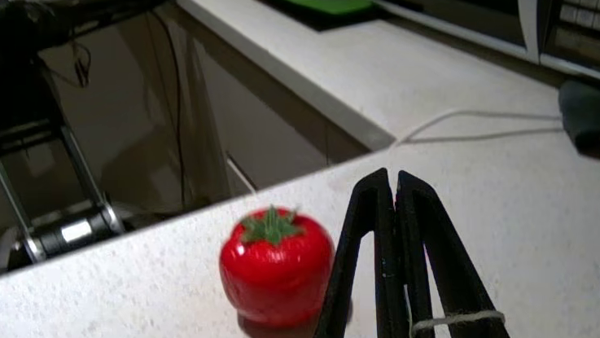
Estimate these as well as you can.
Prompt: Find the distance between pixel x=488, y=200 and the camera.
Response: about 44.0 centimeters

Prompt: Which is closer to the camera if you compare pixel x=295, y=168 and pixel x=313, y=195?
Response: pixel x=313, y=195

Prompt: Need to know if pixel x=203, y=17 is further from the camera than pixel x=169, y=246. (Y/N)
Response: Y

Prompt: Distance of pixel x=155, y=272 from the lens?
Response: about 40.9 centimeters

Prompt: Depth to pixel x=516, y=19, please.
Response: about 62.6 centimeters

